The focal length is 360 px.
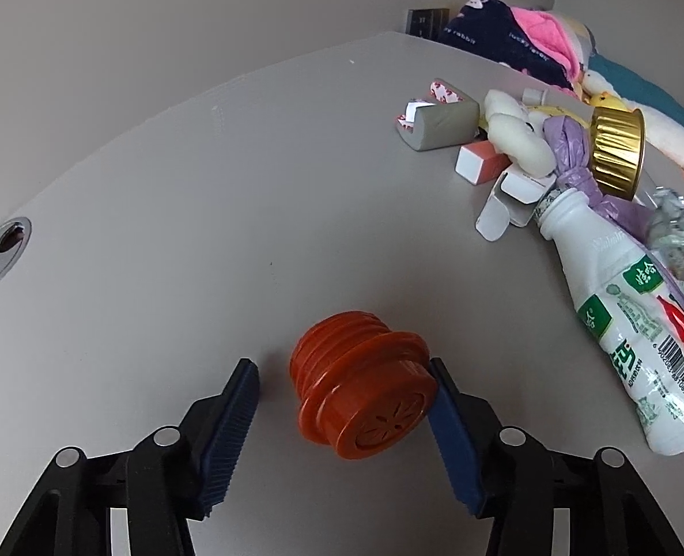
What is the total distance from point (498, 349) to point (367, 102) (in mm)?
224

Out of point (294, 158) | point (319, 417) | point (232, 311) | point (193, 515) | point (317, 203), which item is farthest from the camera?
point (294, 158)

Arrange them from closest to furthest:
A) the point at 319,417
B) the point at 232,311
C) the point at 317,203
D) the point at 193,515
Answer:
the point at 193,515 → the point at 319,417 → the point at 232,311 → the point at 317,203

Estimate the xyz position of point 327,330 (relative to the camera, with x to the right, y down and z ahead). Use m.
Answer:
(-0.004, 0.015, 0.103)

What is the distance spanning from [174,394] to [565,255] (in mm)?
180

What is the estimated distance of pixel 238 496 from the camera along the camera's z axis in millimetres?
97

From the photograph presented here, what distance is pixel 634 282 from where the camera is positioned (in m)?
0.127

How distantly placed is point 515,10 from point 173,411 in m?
0.759

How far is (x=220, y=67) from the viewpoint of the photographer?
0.281 meters

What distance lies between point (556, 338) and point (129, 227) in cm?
22.5

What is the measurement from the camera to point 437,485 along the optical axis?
10.2cm

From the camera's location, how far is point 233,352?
0.130 meters

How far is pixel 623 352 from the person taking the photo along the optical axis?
11.2 centimetres

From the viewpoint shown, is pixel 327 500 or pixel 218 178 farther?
pixel 218 178

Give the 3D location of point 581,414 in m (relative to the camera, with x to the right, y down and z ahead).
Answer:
(0.102, 0.057, 0.118)

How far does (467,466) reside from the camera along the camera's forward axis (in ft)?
0.230

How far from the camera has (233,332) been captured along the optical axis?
0.135 m

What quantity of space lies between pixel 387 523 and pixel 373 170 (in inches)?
7.17

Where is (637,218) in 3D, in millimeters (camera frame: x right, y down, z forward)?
(187, -40, 165)

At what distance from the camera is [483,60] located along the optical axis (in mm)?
408

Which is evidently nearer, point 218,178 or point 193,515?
point 193,515

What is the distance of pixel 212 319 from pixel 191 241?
49mm

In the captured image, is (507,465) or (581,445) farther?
(581,445)
